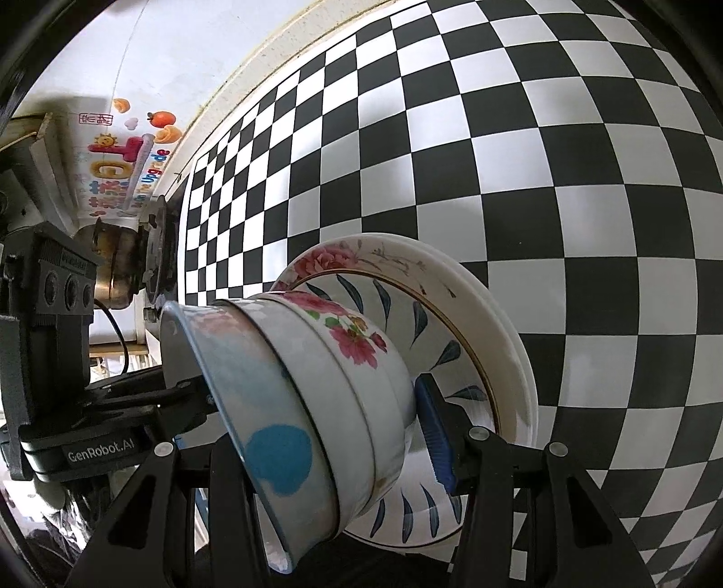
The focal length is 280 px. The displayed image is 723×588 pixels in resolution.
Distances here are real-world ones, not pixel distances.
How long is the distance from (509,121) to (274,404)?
17.2 centimetres

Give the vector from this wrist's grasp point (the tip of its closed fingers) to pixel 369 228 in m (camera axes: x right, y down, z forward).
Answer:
(0.005, -0.087, 0.050)

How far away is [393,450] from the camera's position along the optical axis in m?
0.092

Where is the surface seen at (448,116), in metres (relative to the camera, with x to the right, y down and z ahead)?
(0.054, -0.116, 0.136)

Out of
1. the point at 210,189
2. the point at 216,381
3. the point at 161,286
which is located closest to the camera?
the point at 216,381

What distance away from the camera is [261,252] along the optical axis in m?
0.261

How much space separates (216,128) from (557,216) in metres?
0.512

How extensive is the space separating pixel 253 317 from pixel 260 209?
0.705 ft

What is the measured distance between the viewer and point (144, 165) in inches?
18.12

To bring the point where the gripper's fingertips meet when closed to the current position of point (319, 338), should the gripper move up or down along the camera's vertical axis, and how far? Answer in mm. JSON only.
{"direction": "up", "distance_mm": 26}

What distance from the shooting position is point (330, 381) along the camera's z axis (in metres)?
0.082

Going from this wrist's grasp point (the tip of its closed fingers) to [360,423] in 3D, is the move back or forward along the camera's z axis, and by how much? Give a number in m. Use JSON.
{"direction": "back", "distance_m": 0.047}

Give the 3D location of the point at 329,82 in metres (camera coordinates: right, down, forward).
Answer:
(-0.029, -0.205, 0.196)

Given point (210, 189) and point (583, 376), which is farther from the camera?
point (210, 189)

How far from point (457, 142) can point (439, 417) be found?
0.145 m

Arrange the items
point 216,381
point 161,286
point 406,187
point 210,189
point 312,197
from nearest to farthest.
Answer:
1. point 216,381
2. point 406,187
3. point 312,197
4. point 210,189
5. point 161,286

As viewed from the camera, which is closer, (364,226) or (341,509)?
(341,509)

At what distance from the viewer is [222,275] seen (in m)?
0.324

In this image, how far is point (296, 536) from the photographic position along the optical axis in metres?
0.061

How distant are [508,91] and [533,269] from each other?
0.107 metres

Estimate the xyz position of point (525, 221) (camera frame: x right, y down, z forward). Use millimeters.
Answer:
(84, -43, 119)

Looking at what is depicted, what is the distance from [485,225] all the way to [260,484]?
147mm

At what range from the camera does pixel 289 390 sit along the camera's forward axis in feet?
0.244

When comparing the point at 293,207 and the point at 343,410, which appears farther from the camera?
the point at 293,207

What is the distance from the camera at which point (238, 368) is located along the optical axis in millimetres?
69

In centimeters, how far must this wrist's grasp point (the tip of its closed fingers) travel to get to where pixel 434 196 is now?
11.0

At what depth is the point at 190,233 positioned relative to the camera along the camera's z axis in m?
0.400
